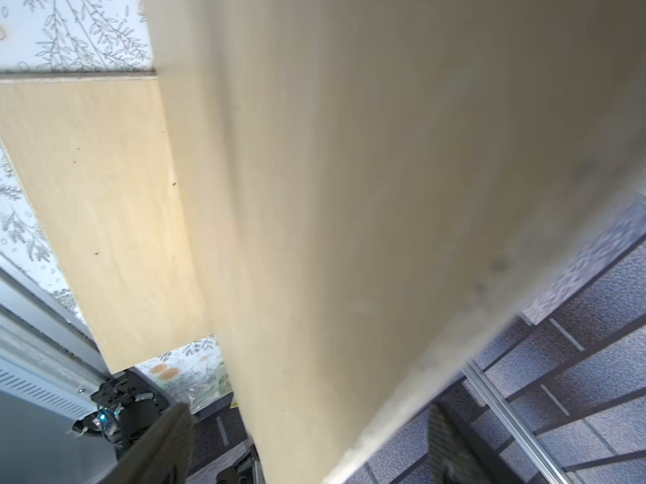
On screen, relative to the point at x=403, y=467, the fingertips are higher.
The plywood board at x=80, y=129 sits 30 centimetres from the gripper's fingertips.
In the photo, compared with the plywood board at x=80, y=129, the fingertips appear lower.
